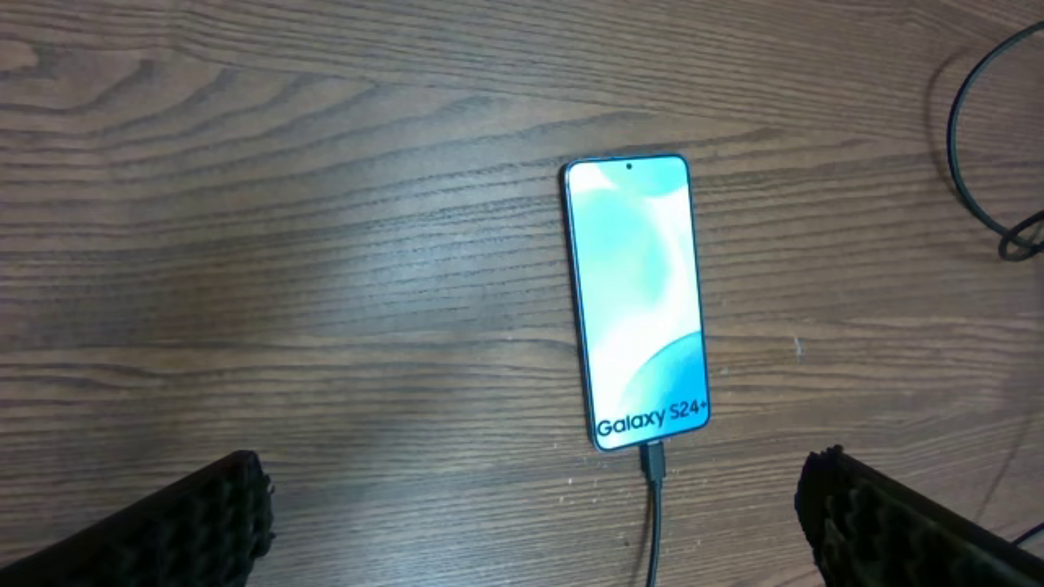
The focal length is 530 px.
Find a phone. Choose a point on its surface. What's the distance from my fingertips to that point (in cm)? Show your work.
Where the fingertips would meet: pixel (518, 482), depth ≈ 9.5 cm
Phone: pixel (628, 196), depth ≈ 28.2 cm
Ahead = object depth − fingertip depth = 28.2 − 9.5 = 18.7 cm
Right of the fingertips ≈ 5.7 cm
Down from the fingertips ≈ -8.6 cm
Distance = √(ahead² + right² + down²) = √(18.7² + 5.7² + (-8.6)²) = 21.4 cm
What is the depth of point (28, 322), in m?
0.212
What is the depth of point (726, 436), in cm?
32.2
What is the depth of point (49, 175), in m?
0.212
